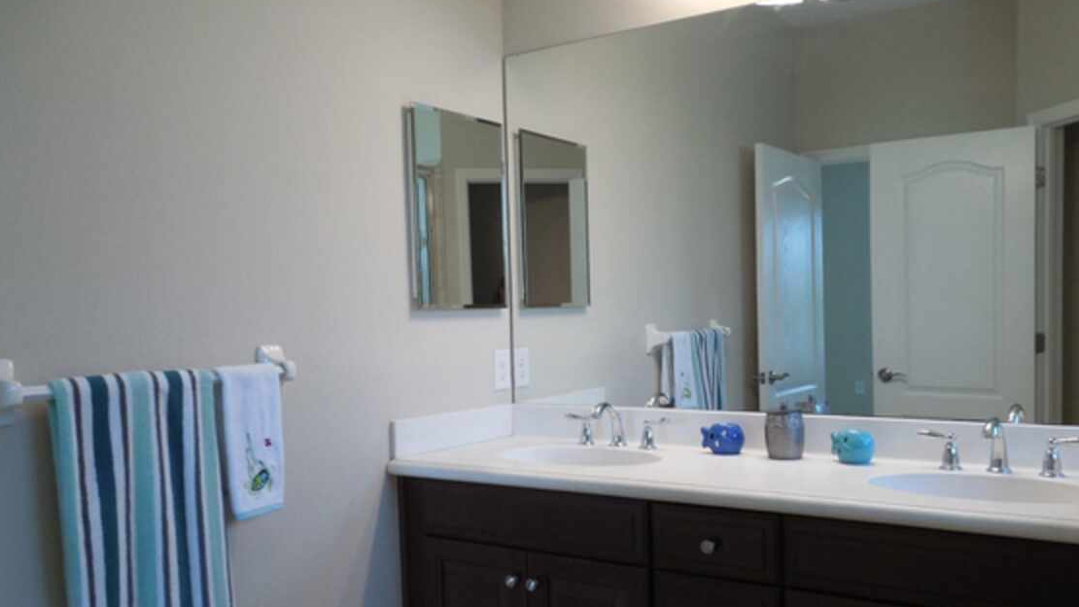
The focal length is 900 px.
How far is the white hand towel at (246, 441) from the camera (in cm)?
193.0
